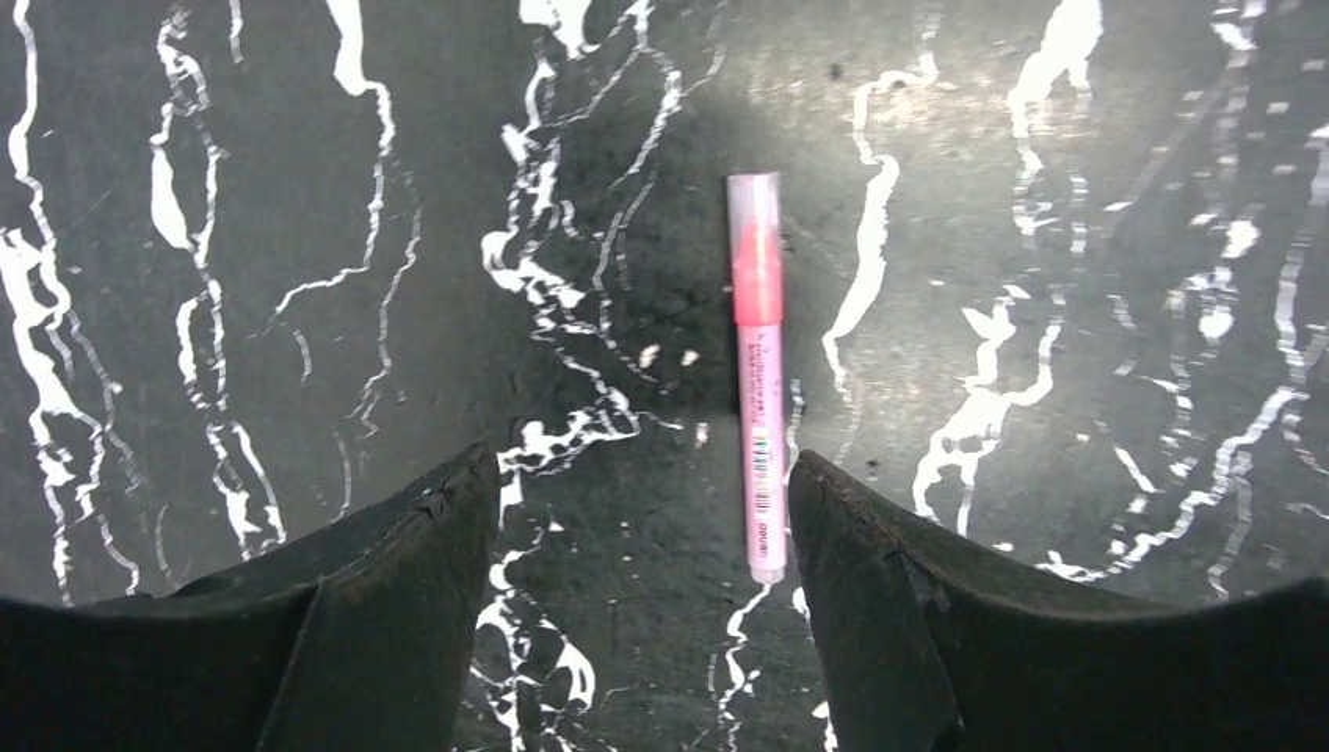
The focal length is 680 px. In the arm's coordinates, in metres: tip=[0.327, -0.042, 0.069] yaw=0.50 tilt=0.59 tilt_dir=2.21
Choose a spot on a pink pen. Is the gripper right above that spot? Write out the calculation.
Pink pen: at (754, 188)
Where the gripper would land: (660, 393)
Error right in the picture ≈ 0.024 m
Error up in the picture ≈ 0.057 m
Picture right, in the arm's axes = (cos(yaw), sin(yaw)) = (cos(0.50), sin(0.50)) = (0.878, 0.479)
Picture up, in the arm's axes = (-sin(yaw), cos(yaw)) = (-0.479, 0.878)
Move = error right × picture right + error up × picture up = 0.024 × (0.878, 0.479) + 0.057 × (-0.479, 0.878) = (-0.006, 0.062) m
New position = tip + move = (0.327, -0.042) + (-0.006, 0.062) = (0.321, 0.020) m
Distance to move = √((-0.006)² + 0.062²) = 0.062 m
Lined up (within 0.02 m)? 0.062 ≥ 0.02, so no
